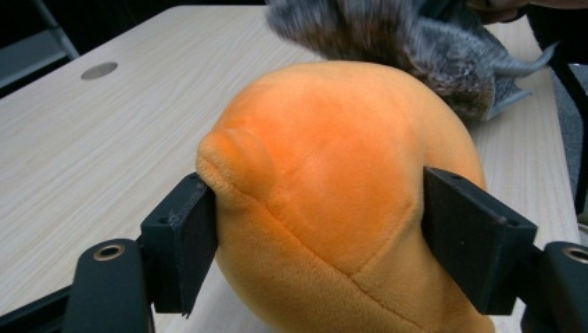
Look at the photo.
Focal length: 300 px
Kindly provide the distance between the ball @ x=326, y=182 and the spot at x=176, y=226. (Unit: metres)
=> 0.04 m
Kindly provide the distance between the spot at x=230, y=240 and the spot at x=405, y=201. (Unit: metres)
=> 0.05 m
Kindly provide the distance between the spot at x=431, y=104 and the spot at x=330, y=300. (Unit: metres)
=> 0.07 m
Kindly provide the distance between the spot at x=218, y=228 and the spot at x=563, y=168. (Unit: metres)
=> 0.23 m
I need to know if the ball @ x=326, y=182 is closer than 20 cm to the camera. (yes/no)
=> yes
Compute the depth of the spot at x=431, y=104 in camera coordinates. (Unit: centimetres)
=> 10 cm
